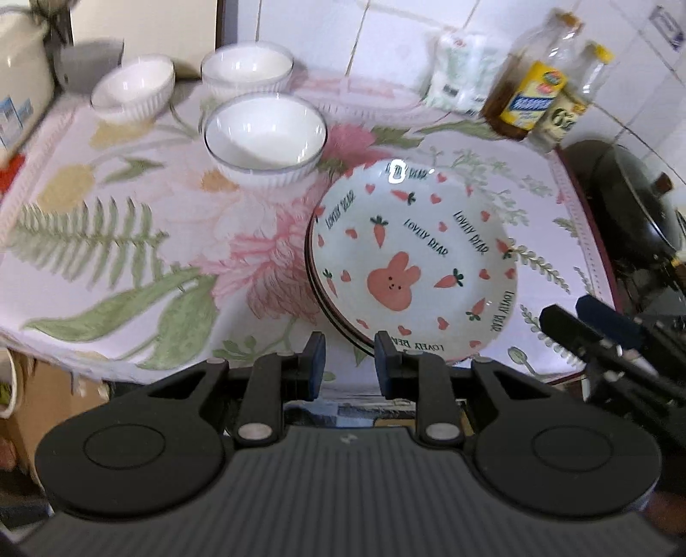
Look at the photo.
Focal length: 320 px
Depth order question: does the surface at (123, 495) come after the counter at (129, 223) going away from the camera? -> no
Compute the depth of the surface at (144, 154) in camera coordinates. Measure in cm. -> 31.0 centimeters
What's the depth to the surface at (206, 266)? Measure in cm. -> 27.3 centimeters
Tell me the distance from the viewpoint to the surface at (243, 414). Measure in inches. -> 2.6 inches
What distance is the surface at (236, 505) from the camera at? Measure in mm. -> 39 millimeters
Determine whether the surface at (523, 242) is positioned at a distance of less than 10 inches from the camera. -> no
